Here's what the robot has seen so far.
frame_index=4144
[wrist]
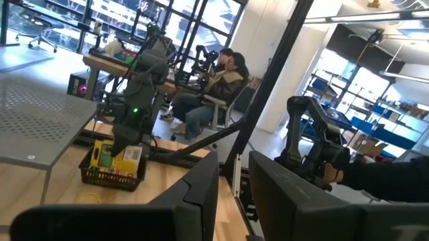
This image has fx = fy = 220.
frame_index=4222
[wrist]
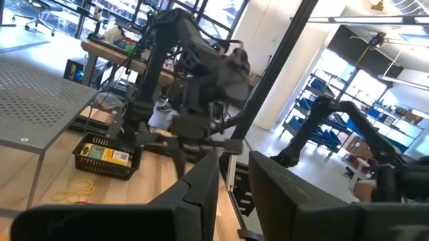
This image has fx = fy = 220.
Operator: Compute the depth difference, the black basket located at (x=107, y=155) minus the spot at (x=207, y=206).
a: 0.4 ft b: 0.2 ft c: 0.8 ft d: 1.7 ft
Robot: d
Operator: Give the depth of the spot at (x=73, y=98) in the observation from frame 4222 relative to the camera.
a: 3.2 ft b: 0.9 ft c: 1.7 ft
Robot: c
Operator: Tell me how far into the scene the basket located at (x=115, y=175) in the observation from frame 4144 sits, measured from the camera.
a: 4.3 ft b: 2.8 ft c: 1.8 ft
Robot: c
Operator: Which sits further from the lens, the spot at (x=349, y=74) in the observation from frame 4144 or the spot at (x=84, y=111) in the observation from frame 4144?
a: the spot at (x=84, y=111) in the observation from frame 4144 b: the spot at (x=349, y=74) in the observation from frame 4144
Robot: b
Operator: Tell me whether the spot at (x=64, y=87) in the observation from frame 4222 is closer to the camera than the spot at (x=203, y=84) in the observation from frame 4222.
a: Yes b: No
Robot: b
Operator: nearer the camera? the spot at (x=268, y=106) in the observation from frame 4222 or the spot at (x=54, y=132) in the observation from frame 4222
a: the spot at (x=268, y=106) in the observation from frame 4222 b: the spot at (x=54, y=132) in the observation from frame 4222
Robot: b
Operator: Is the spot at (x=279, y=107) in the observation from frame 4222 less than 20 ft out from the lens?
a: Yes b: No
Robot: a
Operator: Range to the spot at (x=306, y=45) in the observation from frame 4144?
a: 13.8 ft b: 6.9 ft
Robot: a
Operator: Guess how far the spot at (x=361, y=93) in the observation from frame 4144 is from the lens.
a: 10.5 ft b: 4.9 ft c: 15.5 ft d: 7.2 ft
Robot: c
